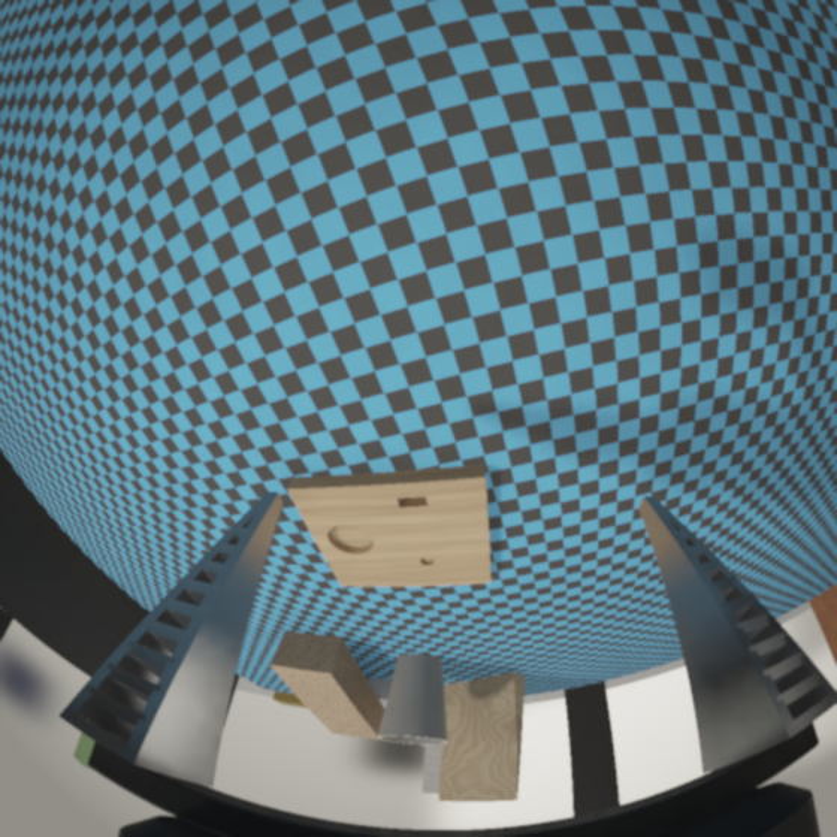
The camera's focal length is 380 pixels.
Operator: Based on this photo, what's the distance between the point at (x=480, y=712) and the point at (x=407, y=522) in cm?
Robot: 31.9
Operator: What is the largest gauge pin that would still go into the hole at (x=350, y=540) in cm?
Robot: 2.7
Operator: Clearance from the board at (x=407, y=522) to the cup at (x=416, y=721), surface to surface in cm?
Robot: 15.2
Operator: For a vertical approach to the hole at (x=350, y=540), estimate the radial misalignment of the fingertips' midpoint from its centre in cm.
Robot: 11.5
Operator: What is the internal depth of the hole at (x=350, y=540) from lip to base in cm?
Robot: 0.5
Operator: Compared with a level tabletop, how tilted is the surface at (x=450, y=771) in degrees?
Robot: 90
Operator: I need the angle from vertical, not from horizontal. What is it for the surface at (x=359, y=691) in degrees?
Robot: 0
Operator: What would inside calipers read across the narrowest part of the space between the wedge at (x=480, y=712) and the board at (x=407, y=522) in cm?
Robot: 23.1
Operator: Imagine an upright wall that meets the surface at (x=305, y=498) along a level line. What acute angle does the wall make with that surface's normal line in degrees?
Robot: 0
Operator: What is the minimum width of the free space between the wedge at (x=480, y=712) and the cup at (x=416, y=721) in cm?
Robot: 5.9
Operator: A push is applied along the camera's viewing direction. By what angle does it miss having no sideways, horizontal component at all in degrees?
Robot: 34
